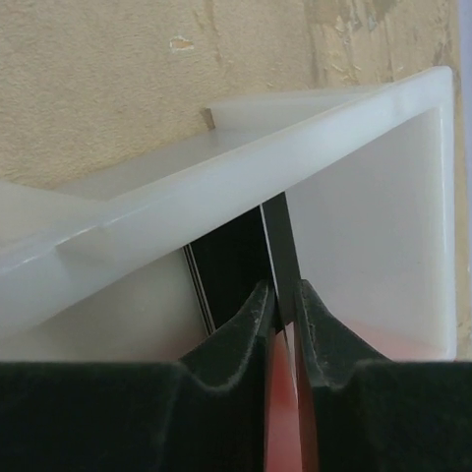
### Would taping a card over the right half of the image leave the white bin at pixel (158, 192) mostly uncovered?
Yes

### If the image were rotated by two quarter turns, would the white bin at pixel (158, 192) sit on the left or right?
Right

